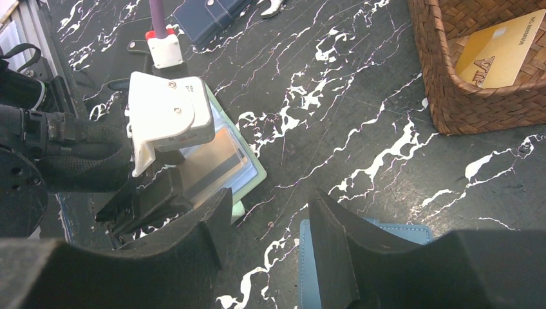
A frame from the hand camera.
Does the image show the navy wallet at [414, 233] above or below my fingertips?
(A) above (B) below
(B) below

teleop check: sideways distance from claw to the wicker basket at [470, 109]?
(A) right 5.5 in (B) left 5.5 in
(A) right 5.5 in

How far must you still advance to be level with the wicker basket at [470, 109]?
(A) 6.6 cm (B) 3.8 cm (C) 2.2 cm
(A) 6.6 cm

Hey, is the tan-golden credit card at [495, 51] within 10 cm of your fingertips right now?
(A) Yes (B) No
(B) No

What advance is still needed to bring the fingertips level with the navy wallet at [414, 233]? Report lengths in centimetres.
1.0 cm.

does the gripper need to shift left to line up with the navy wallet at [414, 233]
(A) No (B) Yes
(A) No

